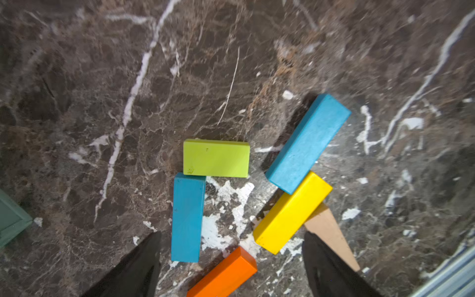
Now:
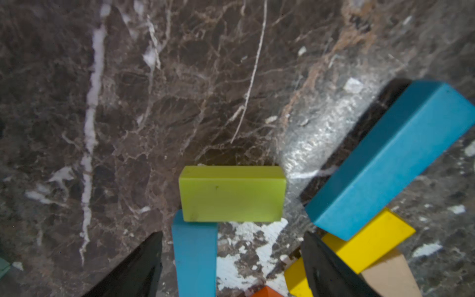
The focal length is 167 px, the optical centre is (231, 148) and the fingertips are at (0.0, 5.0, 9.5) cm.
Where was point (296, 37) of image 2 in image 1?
[255, 66]
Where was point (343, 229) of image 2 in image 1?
[287, 185]
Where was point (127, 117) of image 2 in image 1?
[154, 104]
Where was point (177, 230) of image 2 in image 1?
[178, 182]
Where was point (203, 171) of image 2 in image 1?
[199, 140]
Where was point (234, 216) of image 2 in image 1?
[218, 171]
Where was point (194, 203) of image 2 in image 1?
[191, 160]
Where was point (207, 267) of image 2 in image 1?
[196, 216]
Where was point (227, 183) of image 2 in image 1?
[214, 146]
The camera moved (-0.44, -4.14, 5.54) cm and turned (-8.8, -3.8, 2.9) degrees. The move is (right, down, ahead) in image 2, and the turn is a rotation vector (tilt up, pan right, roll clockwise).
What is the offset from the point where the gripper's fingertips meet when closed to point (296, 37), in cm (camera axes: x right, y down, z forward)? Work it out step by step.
In image 1: (255, 66)
Lens distortion: small
Corrected for the turn = (255, 66) rotated by (8.8, 3.8, -2.9) degrees = (264, 28)
Shift in x = 264 - 296 = -32 px
Pixels from centre = 264 - 231 = 33 px
Depth = (focal length · move right - pixels from centre · move ahead) / shift = (167 · (-0.44) - 33 · 5.54) / (-32) = (-73.48 - 182.82) / (-32) = -256.3 / (-32) = 8.0 cm
Right of the camera ≈ 3.1 cm
Down from the camera ≈ -5.0 cm
Offset = (right, down, depth) - fingertips = (3.1, -5.0, 8.0) - (0.0, 5.0, 9.5) = (3.1, -10.0, -1.5) cm
Between the fingers? no
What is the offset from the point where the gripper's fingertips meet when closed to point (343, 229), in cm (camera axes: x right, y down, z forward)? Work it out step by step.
In image 1: (287, 185)
Lens distortion: small
Corrected for the turn = (287, 185) rotated by (8.8, 3.8, -2.9) degrees = (299, 156)
Shift in y = 156 - 229 = -73 px
Pixels from centre = 156 - 148 = 8 px
Depth = (focal length · move down - pixels from centre · move ahead) / shift = (167 · (-4.14) - 8 · 5.54) / (-73) = (-691.38 - 44.32) / (-73) = -735.7 / (-73) = 10.1 cm
Right of the camera ≈ 6.8 cm
Down from the camera ≈ 4.6 cm
Offset = (right, down, depth) - fingertips = (6.8, 4.6, 10.1) - (0.0, 5.0, 9.5) = (6.8, -0.4, 0.6) cm
Between the fingers? no
